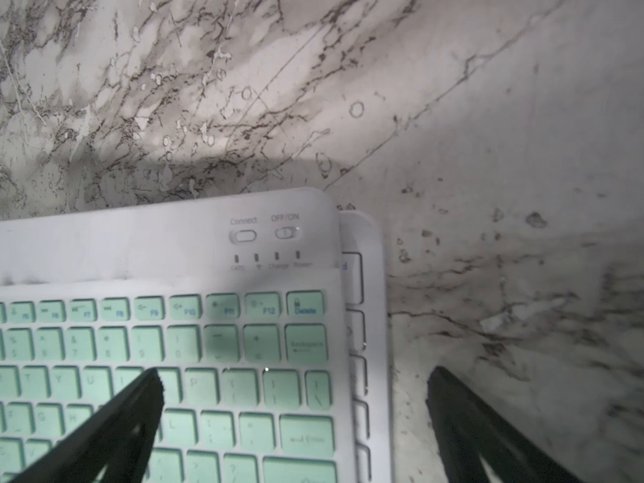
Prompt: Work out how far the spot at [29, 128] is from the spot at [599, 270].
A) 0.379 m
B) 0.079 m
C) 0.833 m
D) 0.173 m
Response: A) 0.379 m

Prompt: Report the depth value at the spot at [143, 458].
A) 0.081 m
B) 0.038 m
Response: A) 0.081 m

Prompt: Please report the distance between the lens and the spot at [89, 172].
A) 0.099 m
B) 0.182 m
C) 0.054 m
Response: B) 0.182 m

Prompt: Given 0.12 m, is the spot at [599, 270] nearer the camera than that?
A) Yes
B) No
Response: A) Yes

